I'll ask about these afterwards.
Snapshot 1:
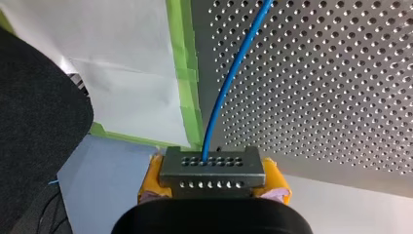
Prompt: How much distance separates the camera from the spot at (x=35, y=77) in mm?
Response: About 616 millimetres.

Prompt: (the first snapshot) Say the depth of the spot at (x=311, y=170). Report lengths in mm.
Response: About 590 millimetres.

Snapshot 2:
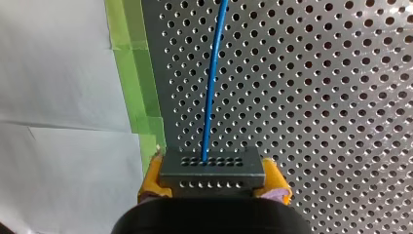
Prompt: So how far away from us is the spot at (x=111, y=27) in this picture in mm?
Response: About 380 millimetres.

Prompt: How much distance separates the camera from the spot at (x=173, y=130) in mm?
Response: About 413 millimetres.

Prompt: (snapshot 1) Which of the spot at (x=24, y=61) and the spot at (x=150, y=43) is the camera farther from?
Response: The spot at (x=24, y=61).

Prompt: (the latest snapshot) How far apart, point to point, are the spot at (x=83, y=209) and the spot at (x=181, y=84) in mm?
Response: About 314 millimetres.

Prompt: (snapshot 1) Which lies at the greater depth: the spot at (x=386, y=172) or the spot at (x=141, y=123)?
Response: The spot at (x=141, y=123).

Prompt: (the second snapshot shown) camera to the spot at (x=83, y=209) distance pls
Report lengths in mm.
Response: About 530 millimetres.

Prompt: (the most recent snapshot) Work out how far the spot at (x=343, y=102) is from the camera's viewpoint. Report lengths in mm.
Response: About 347 millimetres.

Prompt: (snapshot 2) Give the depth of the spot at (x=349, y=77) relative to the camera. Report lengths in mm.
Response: About 336 millimetres.

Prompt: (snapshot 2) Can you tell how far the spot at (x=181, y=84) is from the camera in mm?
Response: About 386 millimetres.

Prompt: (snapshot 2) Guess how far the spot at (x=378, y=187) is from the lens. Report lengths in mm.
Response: About 375 millimetres.

